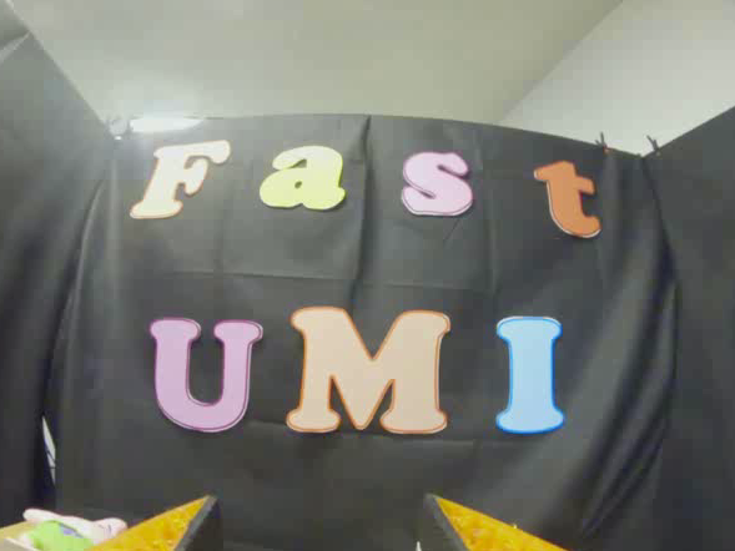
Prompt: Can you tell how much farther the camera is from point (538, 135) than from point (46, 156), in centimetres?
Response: 37.6

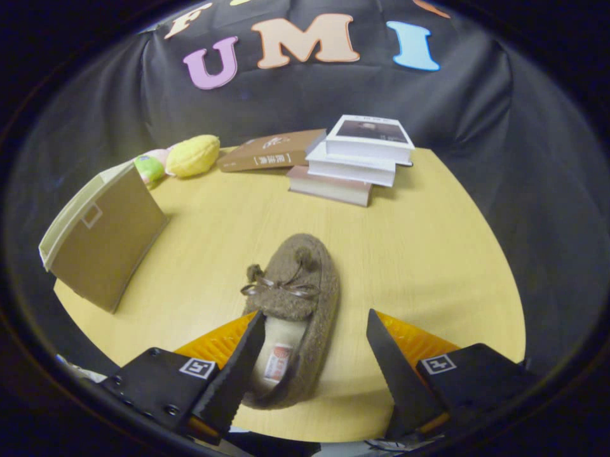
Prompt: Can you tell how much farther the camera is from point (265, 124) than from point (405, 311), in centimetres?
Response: 54.8

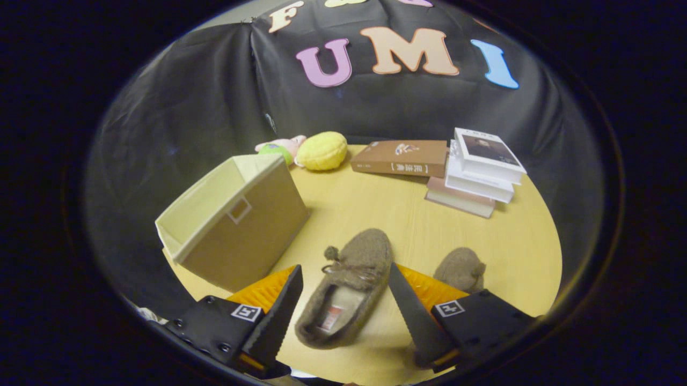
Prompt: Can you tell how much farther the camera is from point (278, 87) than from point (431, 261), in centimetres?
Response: 50.8

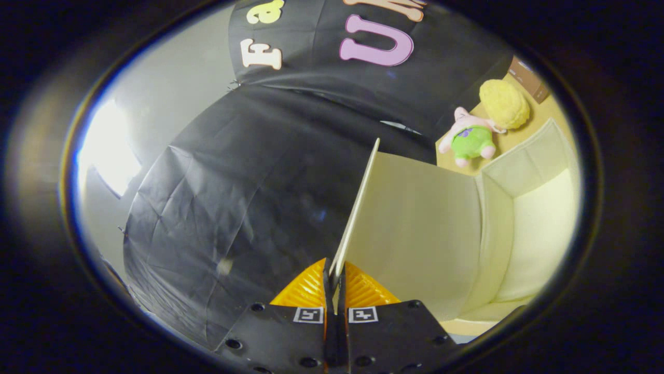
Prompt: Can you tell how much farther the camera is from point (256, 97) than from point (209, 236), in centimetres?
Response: 31.7

